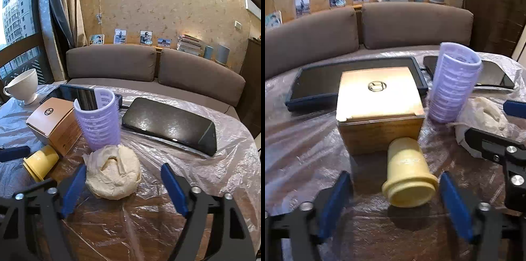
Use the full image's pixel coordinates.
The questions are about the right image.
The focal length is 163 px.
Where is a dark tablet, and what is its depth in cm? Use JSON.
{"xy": [332, 78], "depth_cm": 16.8}
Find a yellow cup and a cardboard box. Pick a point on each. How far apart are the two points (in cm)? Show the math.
Yellow cup: at (408, 174), depth ≈ 9.1 cm
Cardboard box: at (379, 105), depth ≈ 10.4 cm
Offset in the image plane ≈ 4.6 cm
Depth offset = 10.4 − 9.1 = 1.3 cm
Total distance = √(offset in the image plane² + depth offset²) = √(4.6² + 1.3²) = 4.8 cm
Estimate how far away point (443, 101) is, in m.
0.136
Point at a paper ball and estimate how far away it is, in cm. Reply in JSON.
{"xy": [484, 118], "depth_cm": 13.1}
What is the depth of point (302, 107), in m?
0.154
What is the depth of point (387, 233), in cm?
10.0
